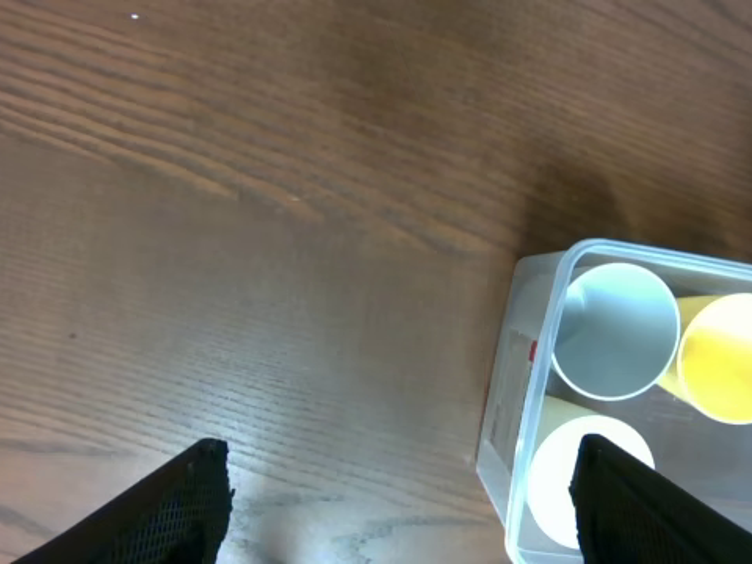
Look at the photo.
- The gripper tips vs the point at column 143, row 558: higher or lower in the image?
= higher
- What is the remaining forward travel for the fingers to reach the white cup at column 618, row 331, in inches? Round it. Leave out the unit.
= 8
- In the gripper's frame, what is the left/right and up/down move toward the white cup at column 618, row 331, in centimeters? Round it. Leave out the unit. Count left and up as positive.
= (-15, -10)
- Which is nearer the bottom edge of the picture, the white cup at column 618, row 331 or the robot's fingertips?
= the robot's fingertips
